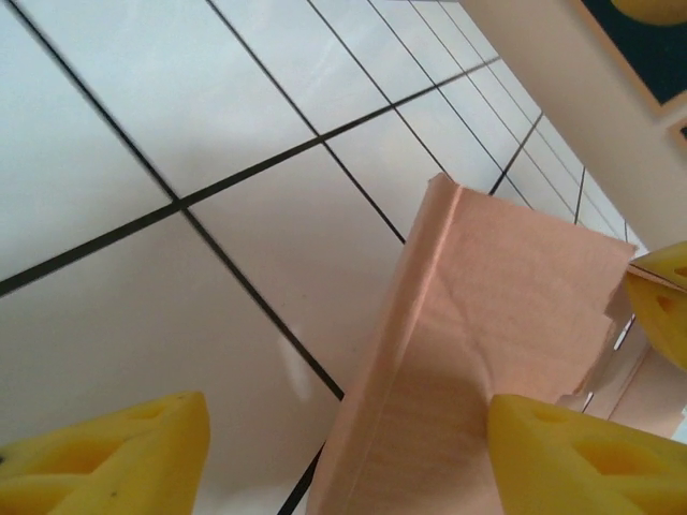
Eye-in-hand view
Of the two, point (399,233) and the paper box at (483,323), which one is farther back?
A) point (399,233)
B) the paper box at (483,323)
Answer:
A
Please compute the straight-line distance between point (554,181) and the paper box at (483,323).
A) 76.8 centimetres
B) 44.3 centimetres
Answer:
B
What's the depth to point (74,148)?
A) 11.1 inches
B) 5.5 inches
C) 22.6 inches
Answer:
B
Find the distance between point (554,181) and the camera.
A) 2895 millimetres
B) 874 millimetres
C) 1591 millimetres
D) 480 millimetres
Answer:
D
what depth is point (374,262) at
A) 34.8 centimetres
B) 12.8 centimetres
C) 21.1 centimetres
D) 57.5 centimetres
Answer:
C
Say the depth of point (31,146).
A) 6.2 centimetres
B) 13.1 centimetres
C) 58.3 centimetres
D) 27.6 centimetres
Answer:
B
